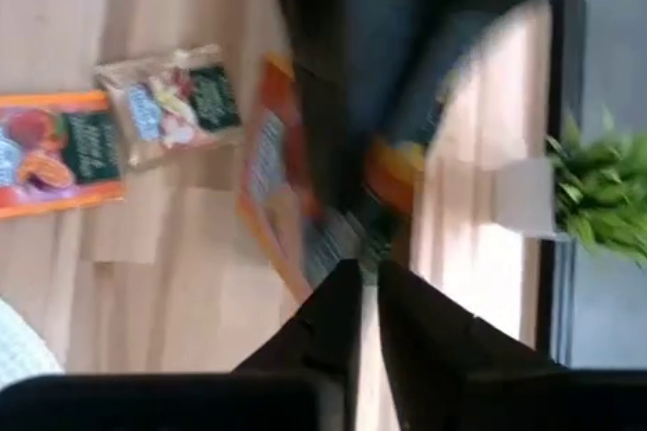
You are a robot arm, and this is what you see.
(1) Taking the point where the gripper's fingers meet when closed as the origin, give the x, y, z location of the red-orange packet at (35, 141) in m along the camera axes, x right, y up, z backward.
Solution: (-0.174, 0.050, -0.136)
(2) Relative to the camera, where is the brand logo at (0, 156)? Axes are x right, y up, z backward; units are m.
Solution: (-0.177, 0.023, -0.237)
